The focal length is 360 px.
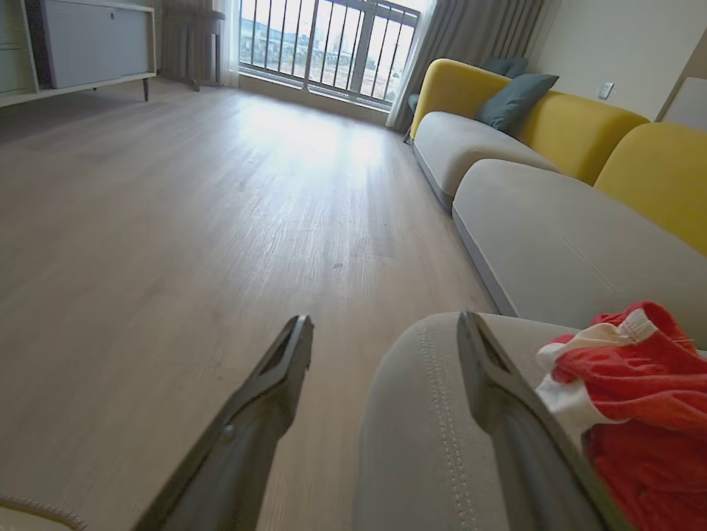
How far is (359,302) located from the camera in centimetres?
101.9

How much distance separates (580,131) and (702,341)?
4.508 ft

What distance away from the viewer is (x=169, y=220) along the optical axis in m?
1.183

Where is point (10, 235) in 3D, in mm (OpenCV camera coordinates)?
(-874, -76, 964)

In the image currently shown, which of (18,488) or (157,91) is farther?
(157,91)

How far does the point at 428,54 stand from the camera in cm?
325.4

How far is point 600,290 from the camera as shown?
665mm

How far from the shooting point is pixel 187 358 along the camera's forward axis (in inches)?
29.55

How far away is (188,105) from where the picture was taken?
2.468m

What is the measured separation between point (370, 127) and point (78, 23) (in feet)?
6.951

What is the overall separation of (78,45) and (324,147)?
1.249 metres

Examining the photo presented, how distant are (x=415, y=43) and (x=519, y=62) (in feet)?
3.075

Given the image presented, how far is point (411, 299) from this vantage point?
42.57 inches

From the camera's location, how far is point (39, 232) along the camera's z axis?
0.999 m

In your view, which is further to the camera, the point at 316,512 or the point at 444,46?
the point at 444,46

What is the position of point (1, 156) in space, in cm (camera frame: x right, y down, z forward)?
(-123.0, -38.0, 131.1)

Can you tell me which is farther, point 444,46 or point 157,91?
point 444,46

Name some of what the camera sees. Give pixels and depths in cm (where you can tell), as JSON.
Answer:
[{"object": "grey seat", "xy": [426, 443], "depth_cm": 33.4}, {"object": "pale cabinet", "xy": [28, 51], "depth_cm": 136.5}, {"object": "teal pillow", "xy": [515, 99], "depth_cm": 217.0}, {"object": "balcony window", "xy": [331, 44]}]
